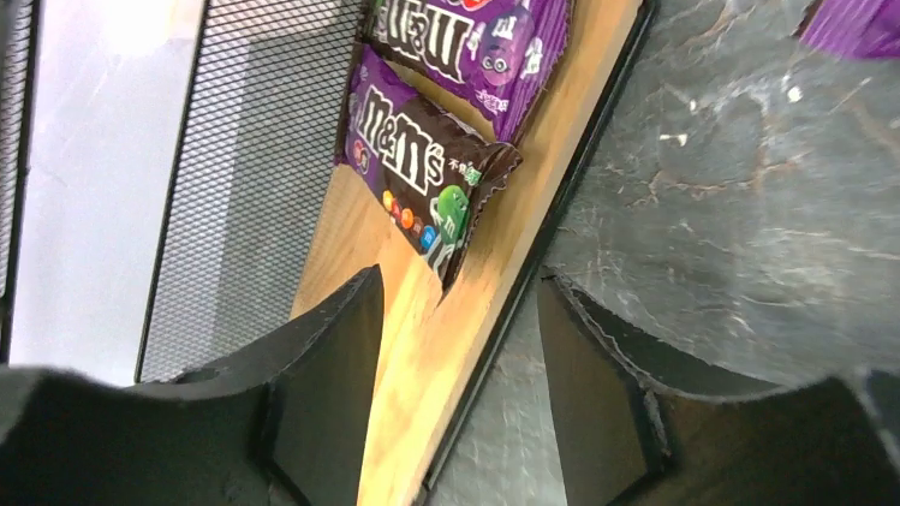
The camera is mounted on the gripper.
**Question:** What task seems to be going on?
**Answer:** Picking up or placing candy packets

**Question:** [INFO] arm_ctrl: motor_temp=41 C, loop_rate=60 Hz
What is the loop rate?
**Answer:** The loop rate is 60 Hz.

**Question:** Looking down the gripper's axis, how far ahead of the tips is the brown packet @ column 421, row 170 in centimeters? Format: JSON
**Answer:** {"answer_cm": 5.8}

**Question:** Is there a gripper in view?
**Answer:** Yes, at the bottom edge

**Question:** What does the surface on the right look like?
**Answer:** Dark grey, marble-like, with pale veins

